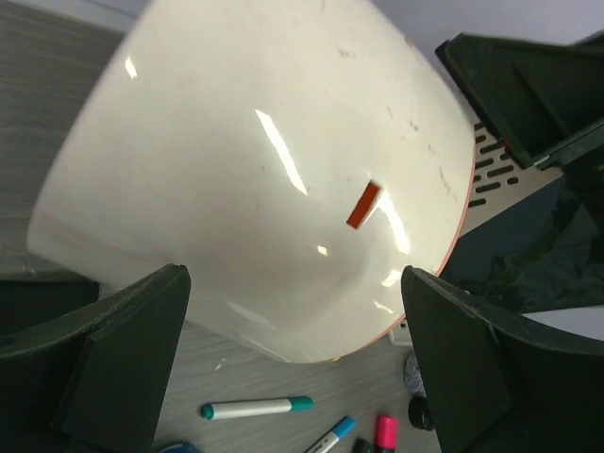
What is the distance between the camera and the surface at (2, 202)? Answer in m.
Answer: 0.277 meters.
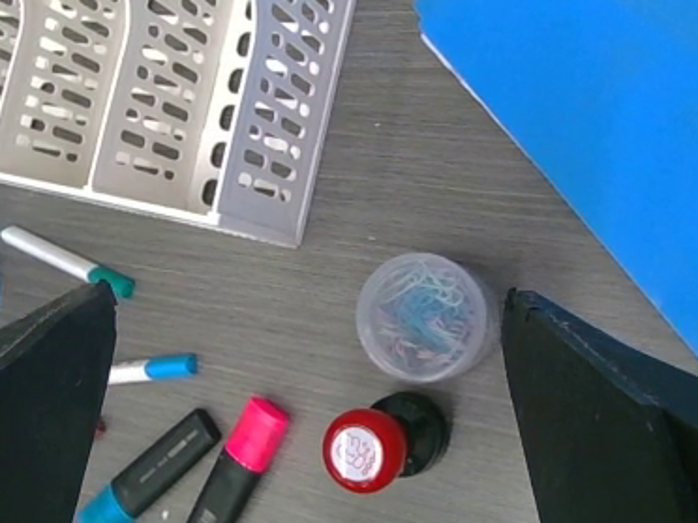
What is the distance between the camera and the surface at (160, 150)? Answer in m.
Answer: 0.437 meters.
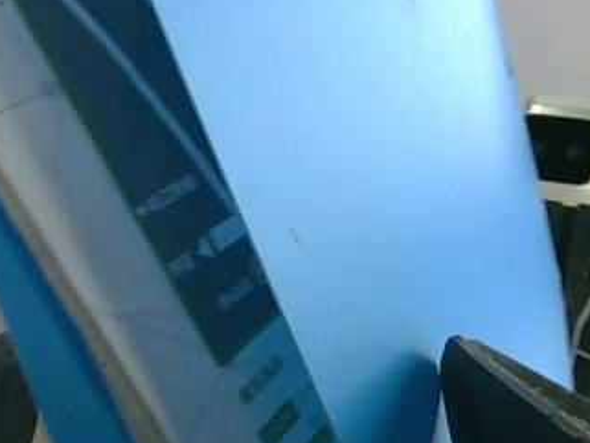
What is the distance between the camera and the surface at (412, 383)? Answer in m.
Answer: 0.148 meters.
